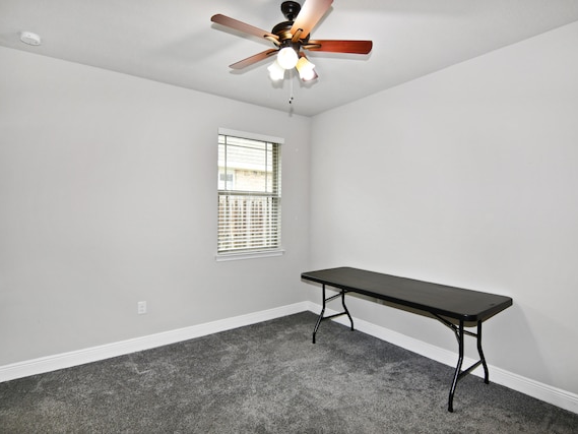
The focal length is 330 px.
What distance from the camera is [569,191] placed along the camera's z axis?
2.11 metres

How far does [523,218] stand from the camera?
231cm

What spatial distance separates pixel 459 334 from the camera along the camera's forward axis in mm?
2191

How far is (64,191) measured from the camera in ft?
9.05

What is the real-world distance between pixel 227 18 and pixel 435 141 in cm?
207

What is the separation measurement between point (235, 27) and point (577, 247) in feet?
8.18

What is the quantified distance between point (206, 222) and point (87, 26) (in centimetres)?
190

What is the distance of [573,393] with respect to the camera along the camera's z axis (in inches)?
82.0

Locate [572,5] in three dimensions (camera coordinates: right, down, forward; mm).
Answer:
(1699, -1265, 1898)

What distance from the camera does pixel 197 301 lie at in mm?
3441

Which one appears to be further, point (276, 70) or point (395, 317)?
point (395, 317)

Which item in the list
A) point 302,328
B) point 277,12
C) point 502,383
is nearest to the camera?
point 277,12

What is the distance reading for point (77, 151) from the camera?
9.22 ft

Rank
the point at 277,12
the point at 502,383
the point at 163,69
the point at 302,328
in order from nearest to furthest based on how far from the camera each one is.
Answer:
the point at 277,12 < the point at 502,383 < the point at 163,69 < the point at 302,328

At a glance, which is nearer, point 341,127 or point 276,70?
point 276,70

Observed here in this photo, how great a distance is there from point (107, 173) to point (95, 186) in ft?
0.49

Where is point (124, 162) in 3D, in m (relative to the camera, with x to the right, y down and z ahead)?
(-1.50, -0.50, 3.02)

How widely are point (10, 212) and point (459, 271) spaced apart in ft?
11.9

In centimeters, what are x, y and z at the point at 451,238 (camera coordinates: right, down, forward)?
(140, 18, 276)

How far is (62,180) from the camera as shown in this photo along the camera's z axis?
275 cm

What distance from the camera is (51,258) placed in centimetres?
272

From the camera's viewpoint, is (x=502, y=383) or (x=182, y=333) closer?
(x=502, y=383)

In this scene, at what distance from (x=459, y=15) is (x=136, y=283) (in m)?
3.31
